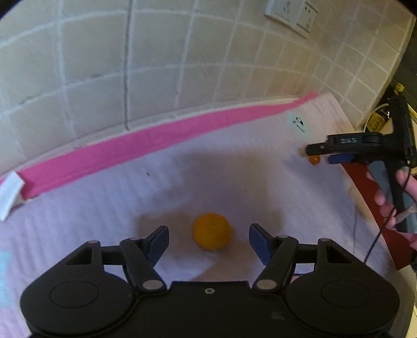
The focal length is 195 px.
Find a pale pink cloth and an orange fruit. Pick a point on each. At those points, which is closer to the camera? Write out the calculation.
Pale pink cloth: at (182, 182), depth ≈ 22.6 cm
Orange fruit: at (211, 231), depth ≈ 17.7 cm
Comparison: 17.7 < 22.6
Closer: orange fruit
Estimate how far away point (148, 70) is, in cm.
19.8
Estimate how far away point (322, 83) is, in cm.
44.1
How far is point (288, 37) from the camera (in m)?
0.28
